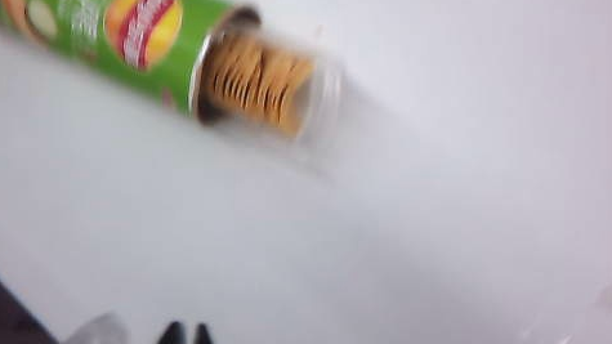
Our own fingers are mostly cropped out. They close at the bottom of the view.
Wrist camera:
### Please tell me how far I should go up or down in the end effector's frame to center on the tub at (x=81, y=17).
down: 42 mm

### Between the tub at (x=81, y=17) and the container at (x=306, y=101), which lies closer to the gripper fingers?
the container

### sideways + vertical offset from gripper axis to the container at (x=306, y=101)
right: 38 mm / down: 73 mm

